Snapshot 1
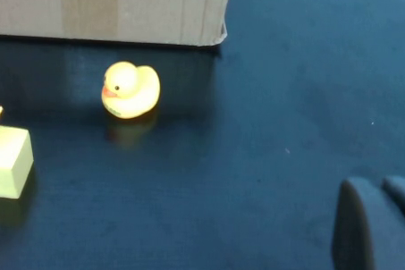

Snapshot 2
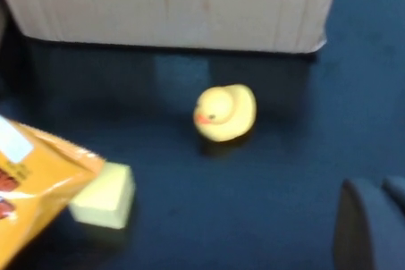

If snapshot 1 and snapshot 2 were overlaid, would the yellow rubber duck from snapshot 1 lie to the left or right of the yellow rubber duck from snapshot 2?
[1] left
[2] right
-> 1
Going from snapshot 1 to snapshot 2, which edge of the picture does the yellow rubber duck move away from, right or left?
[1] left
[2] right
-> 1
